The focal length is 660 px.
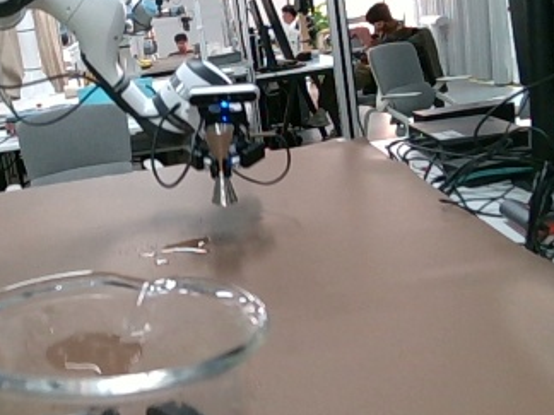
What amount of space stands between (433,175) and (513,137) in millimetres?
194

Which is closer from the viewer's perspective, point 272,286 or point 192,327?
point 192,327

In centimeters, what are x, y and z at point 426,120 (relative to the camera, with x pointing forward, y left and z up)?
(164.9, -35.6, 21.3)

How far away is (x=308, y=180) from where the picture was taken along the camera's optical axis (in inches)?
55.95

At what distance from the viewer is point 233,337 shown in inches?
5.38

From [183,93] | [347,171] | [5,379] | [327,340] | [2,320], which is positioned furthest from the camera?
[347,171]

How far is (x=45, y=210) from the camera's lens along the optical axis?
1.43 metres

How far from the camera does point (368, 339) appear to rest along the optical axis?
72.5cm

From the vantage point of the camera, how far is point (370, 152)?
1.59 metres

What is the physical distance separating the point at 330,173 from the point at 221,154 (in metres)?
0.32

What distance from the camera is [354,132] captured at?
175.3cm

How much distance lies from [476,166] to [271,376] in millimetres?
729

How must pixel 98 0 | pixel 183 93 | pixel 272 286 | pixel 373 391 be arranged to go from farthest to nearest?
pixel 183 93 → pixel 98 0 → pixel 272 286 → pixel 373 391

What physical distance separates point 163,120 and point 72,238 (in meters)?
0.28

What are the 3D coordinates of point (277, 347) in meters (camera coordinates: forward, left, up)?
(0.727, 0.001, -0.149)

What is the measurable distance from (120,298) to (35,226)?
4.084 ft

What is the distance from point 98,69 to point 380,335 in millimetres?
741

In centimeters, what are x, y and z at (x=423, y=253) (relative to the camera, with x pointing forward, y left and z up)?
(94.0, -19.5, -6.1)

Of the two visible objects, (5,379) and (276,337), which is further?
(276,337)

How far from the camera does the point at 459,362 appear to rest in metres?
0.66

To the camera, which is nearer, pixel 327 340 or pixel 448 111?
pixel 327 340

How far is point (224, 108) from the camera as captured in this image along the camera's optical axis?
1.19 m

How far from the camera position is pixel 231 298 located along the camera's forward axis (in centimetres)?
14.8
